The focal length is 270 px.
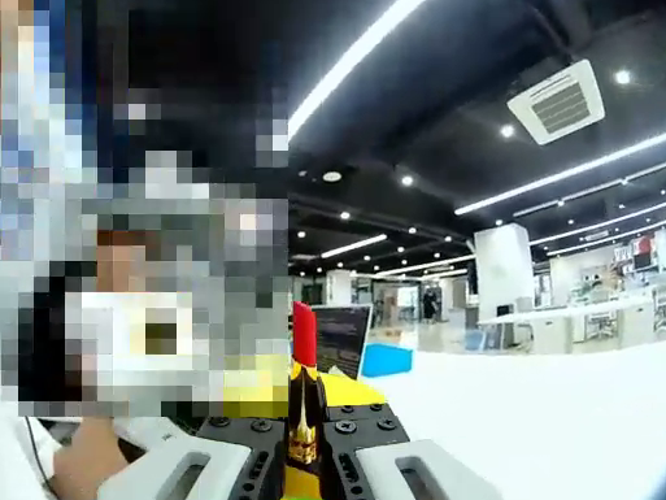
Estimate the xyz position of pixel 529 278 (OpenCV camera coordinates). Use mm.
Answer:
(4316, 642, 4874)

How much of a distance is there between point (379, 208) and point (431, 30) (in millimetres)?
3157

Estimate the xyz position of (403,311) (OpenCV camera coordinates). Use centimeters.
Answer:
(145.2, 125.3, 543.5)

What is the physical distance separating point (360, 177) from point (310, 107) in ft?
5.39

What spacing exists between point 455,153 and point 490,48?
5.246 ft

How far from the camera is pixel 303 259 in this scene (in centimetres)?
549.6

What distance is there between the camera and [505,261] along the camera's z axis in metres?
5.01

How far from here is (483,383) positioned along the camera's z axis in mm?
675

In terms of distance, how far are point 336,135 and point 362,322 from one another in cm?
255.7

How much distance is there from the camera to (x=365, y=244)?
5490mm

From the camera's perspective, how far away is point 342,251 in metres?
5.66

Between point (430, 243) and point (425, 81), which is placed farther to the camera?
point (430, 243)

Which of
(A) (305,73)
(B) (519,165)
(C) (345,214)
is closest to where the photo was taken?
(A) (305,73)

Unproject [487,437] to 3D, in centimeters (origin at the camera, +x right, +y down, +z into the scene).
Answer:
(29.2, 34.0, 35.6)

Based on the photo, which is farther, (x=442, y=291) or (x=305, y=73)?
(x=442, y=291)

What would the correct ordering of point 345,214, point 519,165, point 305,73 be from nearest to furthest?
point 305,73, point 519,165, point 345,214

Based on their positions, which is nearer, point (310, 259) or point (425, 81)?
point (425, 81)

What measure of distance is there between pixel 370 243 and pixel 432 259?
1.54 metres

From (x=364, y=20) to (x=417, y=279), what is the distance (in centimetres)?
504.3

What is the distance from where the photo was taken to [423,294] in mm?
5585

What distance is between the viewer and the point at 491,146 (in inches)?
110.08

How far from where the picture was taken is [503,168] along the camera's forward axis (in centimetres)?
320.6

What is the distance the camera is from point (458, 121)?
2495 millimetres
